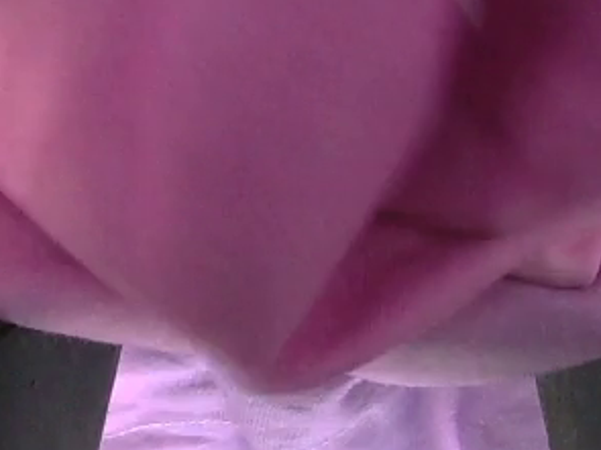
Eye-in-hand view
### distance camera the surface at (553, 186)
106 millimeters.

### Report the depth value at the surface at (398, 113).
103 millimeters.

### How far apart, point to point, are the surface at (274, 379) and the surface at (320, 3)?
53 millimeters.

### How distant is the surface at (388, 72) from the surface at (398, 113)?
6 millimeters.

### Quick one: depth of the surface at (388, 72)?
100 millimeters.

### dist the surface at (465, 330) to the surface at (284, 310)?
26 millimeters.

